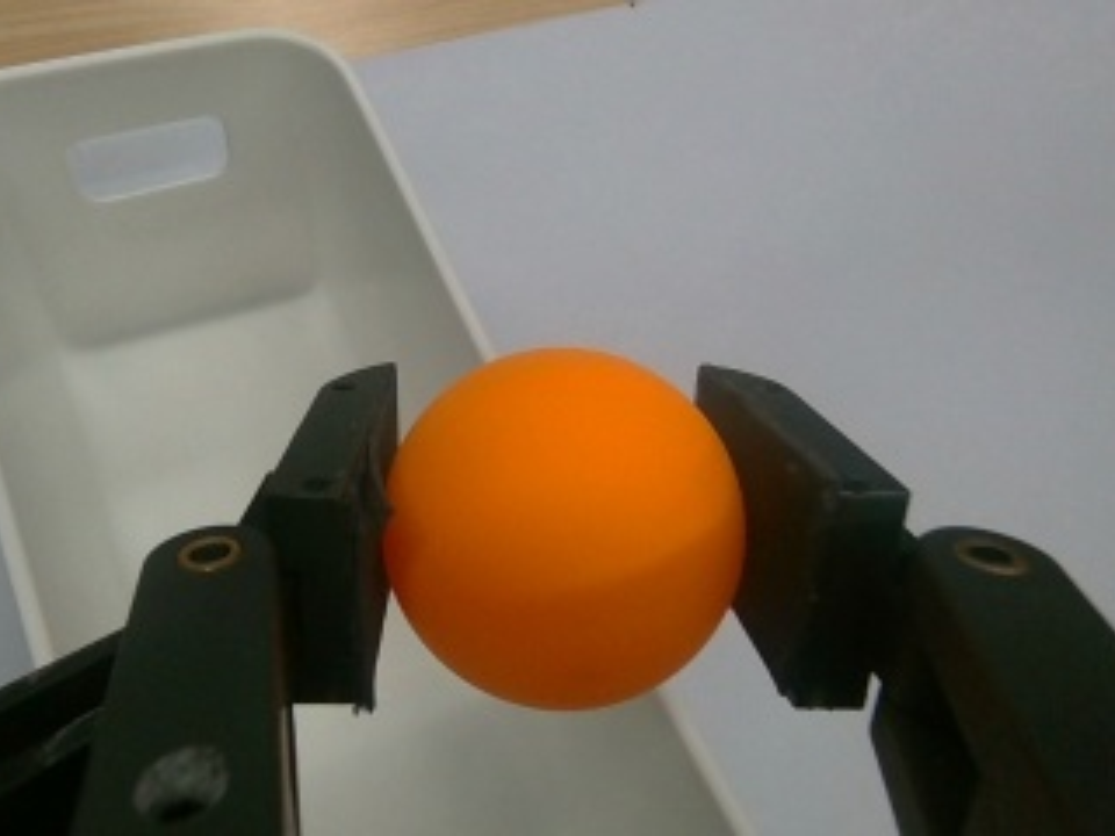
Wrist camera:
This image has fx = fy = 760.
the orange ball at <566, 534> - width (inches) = 1.6
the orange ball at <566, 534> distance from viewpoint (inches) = 3.2
